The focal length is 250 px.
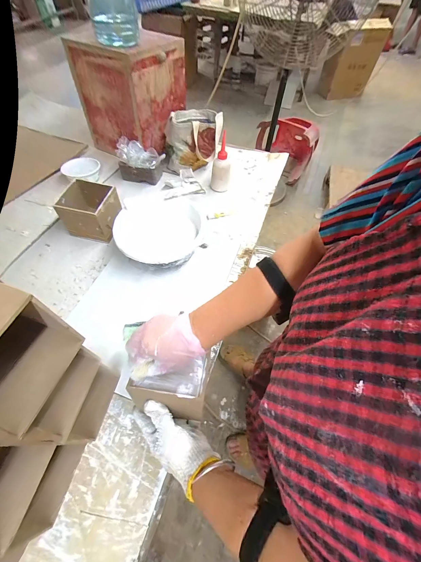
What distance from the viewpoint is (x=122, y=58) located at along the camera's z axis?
2.117 feet

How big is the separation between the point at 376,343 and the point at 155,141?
0.91 metres

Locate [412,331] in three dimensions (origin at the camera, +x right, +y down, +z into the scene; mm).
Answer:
(111, 28, 135)

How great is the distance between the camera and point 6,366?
25.5cm

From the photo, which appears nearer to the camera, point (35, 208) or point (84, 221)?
point (84, 221)

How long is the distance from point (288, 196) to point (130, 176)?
4.473 ft

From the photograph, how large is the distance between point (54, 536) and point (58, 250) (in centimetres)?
57.1

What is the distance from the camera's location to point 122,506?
385 mm

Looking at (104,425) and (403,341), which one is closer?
(403,341)

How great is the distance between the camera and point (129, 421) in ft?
1.46

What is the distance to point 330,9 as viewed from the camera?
103.9 centimetres

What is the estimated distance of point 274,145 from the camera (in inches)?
89.72

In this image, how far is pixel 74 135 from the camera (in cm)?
94.7

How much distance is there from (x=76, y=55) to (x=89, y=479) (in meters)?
1.02

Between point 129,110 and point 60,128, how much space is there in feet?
1.46

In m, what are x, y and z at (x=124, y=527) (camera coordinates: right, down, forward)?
(-0.130, 0.371, 0.372)

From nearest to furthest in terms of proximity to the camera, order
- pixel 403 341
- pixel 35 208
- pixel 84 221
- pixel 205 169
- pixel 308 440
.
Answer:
1. pixel 403 341
2. pixel 308 440
3. pixel 84 221
4. pixel 35 208
5. pixel 205 169

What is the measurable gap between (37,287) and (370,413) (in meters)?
0.69

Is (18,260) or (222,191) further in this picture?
(222,191)

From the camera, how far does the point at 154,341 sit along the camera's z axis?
12.57 inches

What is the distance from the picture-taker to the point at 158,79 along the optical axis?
733 mm

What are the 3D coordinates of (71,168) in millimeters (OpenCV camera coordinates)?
(-435, -352, 773)

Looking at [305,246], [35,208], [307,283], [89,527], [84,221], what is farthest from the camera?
[35,208]
